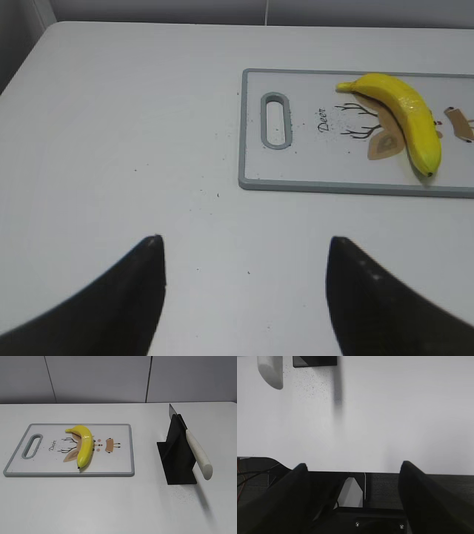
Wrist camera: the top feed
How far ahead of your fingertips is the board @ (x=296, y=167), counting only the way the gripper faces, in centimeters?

31.1

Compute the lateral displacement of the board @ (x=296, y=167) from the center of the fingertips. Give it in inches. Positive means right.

2.6

